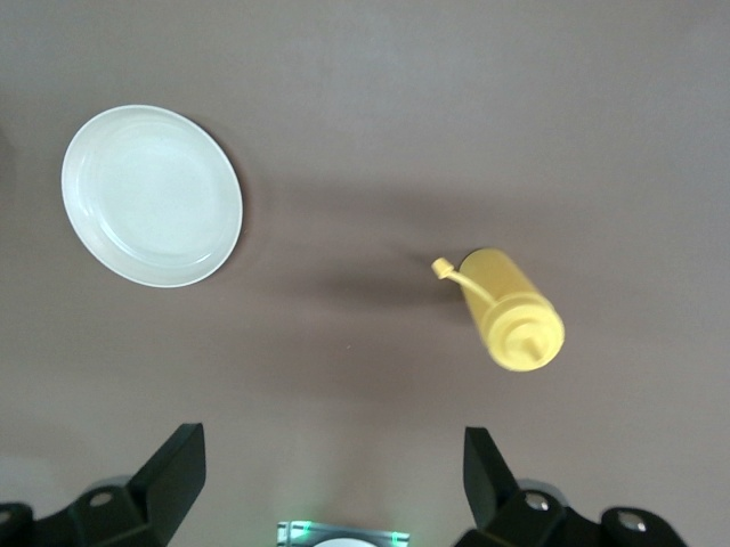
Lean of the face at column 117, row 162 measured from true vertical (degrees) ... 81°
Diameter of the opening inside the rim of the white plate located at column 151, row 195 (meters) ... 0.187 meters
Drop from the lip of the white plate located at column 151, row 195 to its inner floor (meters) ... 0.017 meters
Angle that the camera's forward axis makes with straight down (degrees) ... 20°
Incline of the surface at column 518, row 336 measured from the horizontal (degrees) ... 15°
